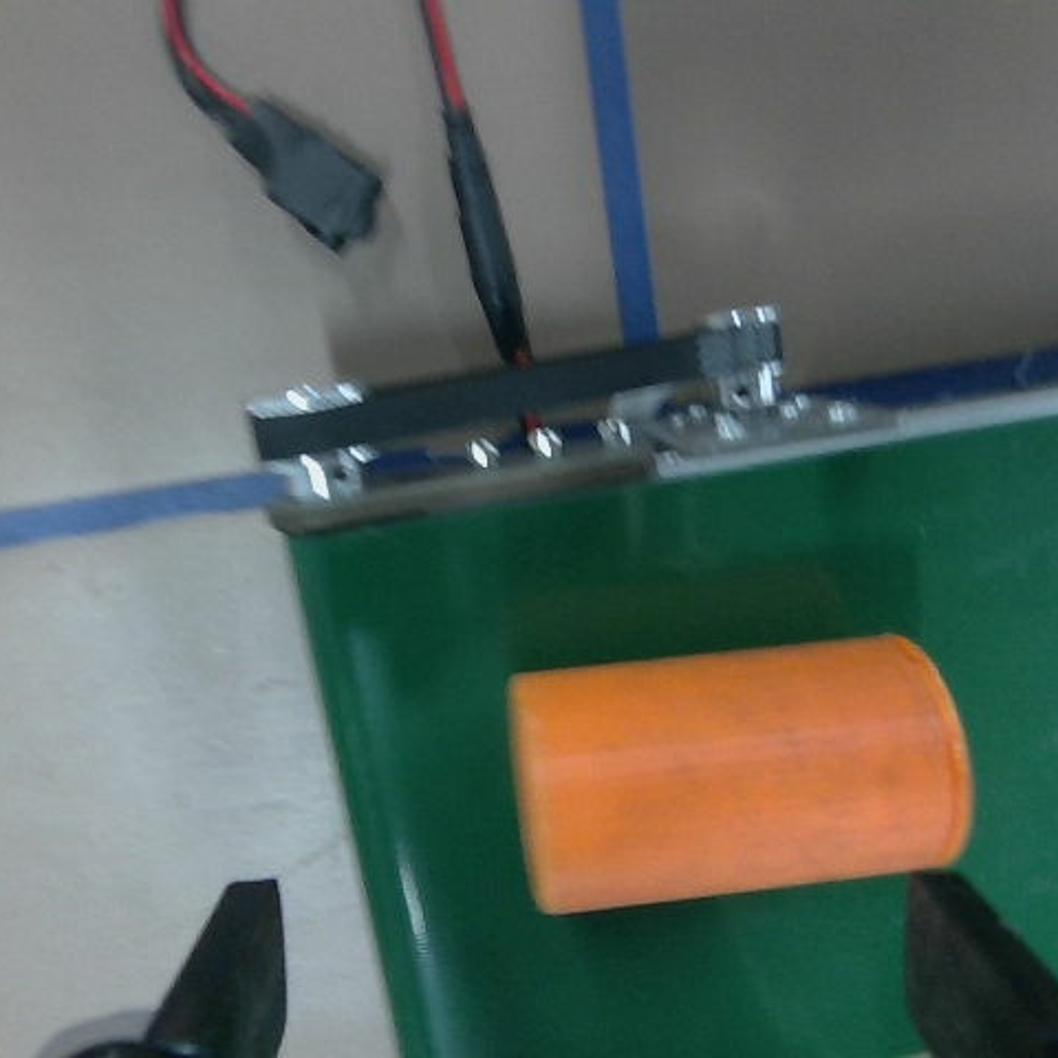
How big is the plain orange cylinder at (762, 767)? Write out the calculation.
Actual span ≈ 8.8 cm
Endpoints: (519, 796), (963, 745)
Span in pixels = √((963 - 519)² + (796 - 745)²) = 447 px
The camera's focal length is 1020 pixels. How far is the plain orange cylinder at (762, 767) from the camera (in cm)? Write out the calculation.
Depth = focal length × actual span / span in pixels = 1020 × 8.8 / 447 = 20.1 cm
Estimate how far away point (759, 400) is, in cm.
24.1
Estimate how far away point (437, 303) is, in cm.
27.1
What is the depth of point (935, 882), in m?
0.14
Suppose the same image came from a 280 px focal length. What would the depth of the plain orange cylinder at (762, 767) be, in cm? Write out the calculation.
Depth = focal length × actual span / span in pixels = 280 × 8.8 / 447 = 5.5 cm
